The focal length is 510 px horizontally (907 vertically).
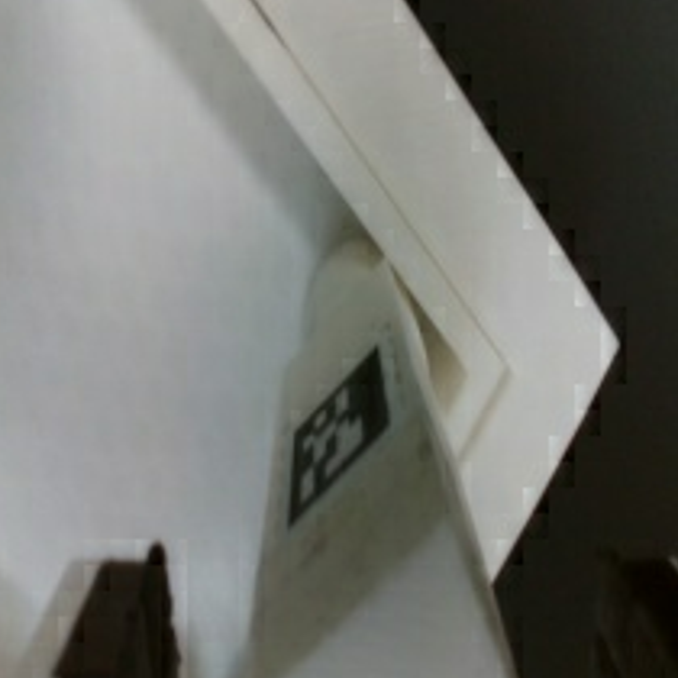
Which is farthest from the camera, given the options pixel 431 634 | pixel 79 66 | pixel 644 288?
pixel 644 288

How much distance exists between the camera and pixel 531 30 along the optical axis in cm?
14.0

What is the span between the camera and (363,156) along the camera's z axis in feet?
0.38

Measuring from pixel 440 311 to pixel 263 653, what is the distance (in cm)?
6.9

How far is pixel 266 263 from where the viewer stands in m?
0.15

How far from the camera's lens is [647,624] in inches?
2.79

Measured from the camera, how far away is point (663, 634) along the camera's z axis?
0.07 meters

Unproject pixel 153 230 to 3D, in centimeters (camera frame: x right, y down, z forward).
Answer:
(-5.2, -1.7, 14.4)

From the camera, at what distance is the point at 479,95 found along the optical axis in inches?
5.62

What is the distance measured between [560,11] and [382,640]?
0.390 ft

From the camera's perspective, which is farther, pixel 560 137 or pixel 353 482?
pixel 560 137

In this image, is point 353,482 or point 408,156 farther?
point 408,156

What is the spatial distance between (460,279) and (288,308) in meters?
0.05

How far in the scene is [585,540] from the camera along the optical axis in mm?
173

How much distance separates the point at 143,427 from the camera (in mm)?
155

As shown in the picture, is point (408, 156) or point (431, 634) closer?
point (431, 634)

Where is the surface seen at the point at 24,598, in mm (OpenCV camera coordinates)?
(-100, 46, 164)

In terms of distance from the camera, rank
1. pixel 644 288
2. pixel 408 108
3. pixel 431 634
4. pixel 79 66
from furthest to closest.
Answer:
pixel 644 288
pixel 79 66
pixel 408 108
pixel 431 634

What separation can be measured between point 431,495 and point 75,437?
12.8cm

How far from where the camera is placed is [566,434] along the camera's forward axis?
0.435 ft

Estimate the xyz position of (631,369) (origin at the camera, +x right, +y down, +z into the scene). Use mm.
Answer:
(93, 5, 161)

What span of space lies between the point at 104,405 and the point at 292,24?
8.8 cm

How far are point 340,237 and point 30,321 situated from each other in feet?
0.29
